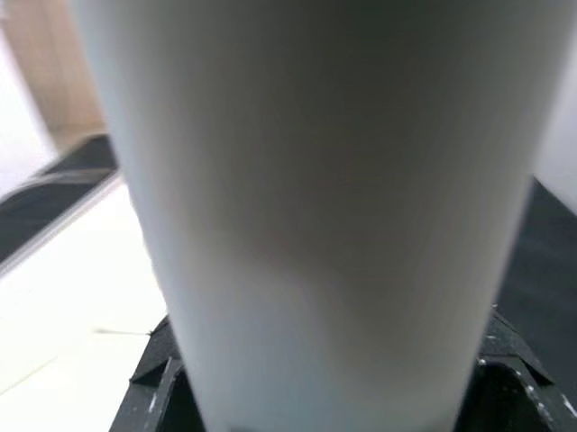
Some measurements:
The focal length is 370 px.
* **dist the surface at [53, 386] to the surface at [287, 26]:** 35.8 cm.
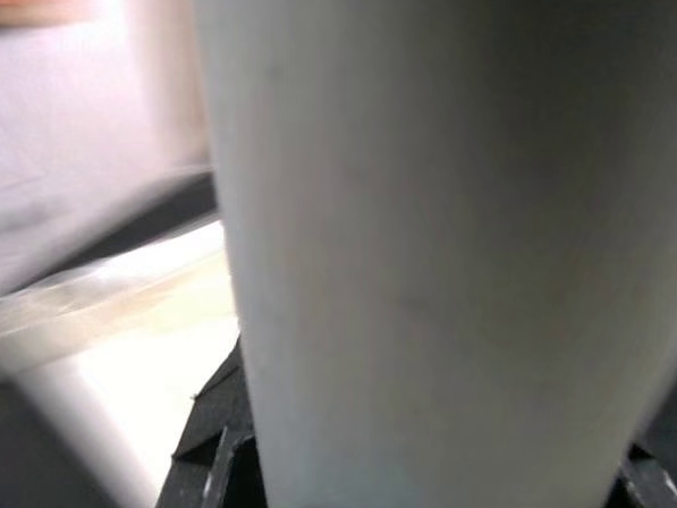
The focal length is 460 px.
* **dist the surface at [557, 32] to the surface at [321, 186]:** 2.7 cm.
